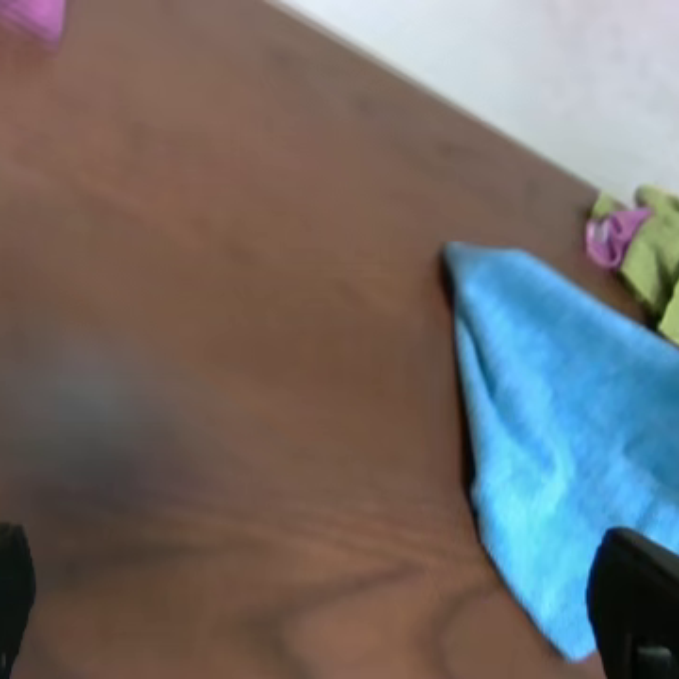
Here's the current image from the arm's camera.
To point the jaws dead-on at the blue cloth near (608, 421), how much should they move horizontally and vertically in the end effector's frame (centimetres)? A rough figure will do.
Go 21 cm to the right and 17 cm down.

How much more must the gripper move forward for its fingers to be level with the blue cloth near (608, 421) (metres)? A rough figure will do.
About 0.29 m along the axis.

